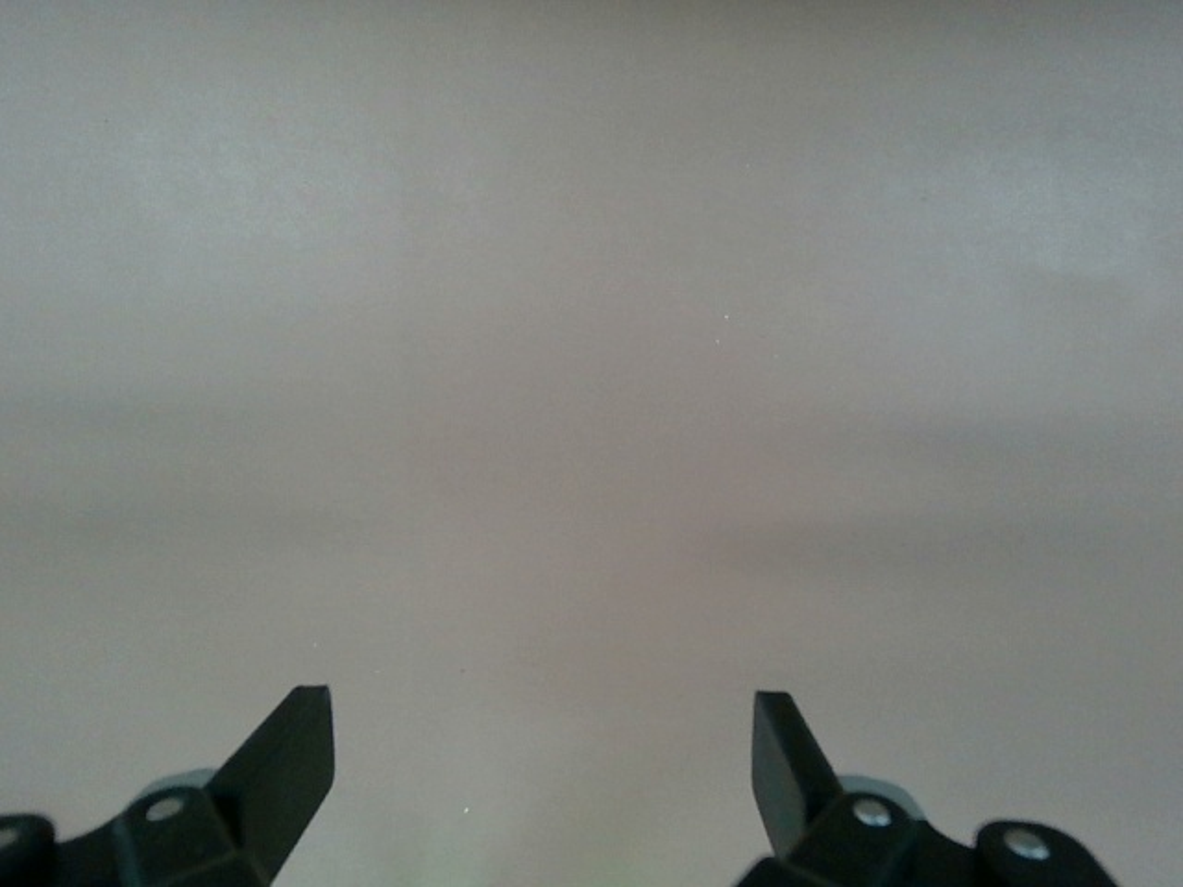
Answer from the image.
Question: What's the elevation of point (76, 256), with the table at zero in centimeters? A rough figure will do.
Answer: 0 cm.

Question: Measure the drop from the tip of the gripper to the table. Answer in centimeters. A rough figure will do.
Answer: 40 cm.

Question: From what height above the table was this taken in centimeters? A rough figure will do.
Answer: 55 cm.

